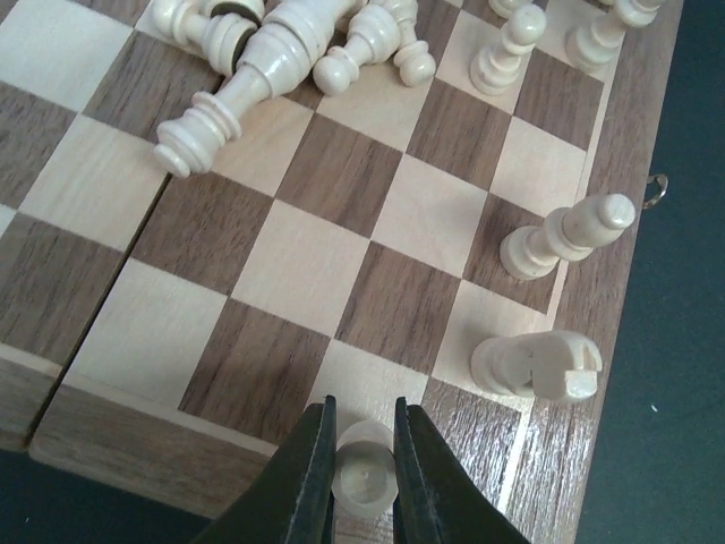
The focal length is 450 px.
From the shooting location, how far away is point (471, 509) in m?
0.05

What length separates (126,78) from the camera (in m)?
0.12

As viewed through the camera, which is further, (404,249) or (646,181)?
(646,181)

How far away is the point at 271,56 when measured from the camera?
0.382 ft

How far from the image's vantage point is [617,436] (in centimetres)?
16.1

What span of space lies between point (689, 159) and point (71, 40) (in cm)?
23.7

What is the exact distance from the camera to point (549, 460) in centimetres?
12.9

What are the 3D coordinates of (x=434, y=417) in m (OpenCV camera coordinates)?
(0.019, 0.040, 0.123)

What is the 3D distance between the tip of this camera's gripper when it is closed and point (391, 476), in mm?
11

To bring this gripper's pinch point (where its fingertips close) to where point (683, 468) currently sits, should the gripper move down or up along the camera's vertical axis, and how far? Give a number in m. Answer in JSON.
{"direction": "down", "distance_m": 0.039}

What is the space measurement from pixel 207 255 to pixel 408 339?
6.0 cm

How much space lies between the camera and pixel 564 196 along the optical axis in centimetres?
14.8

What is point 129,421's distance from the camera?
10.7cm

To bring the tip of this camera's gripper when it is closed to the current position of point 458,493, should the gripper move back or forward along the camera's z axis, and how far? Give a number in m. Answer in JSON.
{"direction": "back", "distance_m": 0.039}

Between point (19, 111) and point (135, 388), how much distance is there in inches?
3.13

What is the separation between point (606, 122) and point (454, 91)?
0.06 meters

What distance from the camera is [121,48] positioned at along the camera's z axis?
0.411 ft

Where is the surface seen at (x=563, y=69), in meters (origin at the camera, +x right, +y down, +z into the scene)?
(0.072, -0.074, 0.159)

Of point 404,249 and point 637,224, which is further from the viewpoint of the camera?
point 637,224

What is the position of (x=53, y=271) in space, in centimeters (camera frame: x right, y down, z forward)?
(-7.8, -0.1, 11.0)

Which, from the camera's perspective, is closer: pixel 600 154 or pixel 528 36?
pixel 528 36

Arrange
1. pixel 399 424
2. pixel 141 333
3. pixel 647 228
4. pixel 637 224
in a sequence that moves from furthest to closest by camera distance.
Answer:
pixel 647 228 → pixel 637 224 → pixel 141 333 → pixel 399 424

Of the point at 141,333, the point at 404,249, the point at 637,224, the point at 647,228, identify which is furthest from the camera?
the point at 647,228

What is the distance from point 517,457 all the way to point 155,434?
9.8cm

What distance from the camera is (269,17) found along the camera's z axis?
11.9 centimetres

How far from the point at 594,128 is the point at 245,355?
0.14m

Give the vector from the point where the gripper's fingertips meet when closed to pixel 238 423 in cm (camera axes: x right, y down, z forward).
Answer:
(-3.3, 0.5, 1.6)
